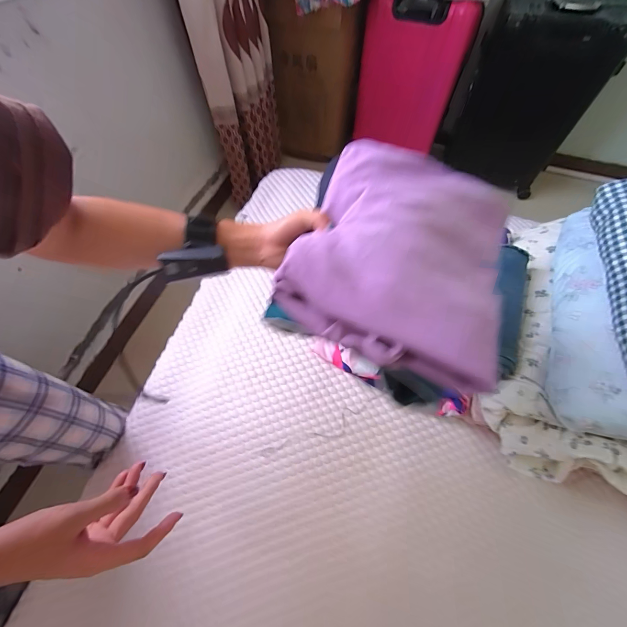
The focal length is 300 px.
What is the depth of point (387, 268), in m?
0.27
